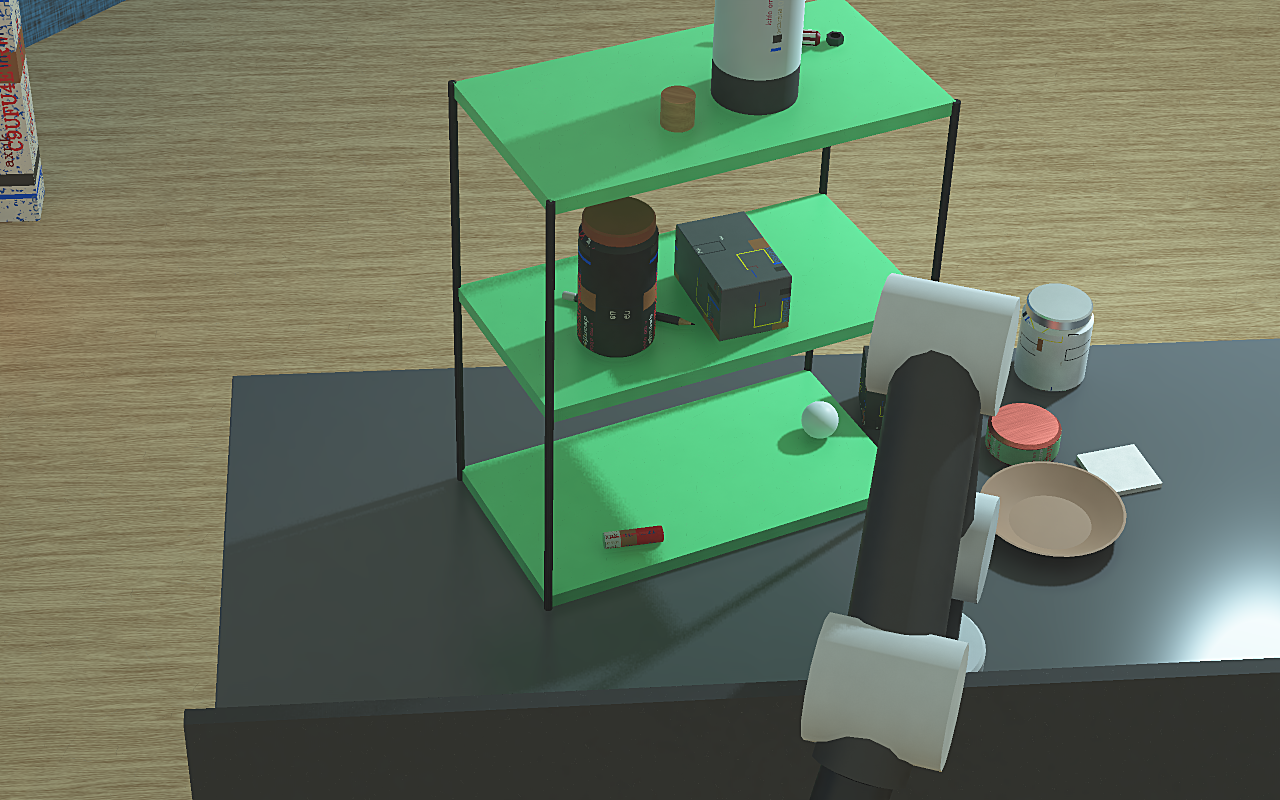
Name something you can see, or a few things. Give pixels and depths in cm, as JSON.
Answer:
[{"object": "battery", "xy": [633, 537], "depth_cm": 275.5}]

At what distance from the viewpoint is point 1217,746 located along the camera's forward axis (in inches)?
98.04

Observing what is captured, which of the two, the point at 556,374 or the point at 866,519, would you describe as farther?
the point at 556,374

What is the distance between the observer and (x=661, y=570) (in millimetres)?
2755

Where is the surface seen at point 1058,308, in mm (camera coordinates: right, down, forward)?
(491, -107, 2981)

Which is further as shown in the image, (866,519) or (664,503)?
(664,503)

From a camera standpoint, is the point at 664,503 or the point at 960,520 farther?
the point at 664,503

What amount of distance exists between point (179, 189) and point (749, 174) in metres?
1.013

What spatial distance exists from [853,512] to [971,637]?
10.23 inches

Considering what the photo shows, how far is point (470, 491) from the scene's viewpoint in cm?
285.4

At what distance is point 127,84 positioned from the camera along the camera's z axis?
15.597 feet

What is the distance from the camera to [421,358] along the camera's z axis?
161.85 inches

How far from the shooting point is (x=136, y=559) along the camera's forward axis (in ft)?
12.175

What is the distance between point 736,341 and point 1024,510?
1.413ft

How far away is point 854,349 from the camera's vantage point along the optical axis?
4161mm

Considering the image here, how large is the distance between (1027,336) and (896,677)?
3.335ft

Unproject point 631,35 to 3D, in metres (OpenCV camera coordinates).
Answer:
(-0.017, -0.709, 4.947)

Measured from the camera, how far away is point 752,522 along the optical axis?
280.3 centimetres
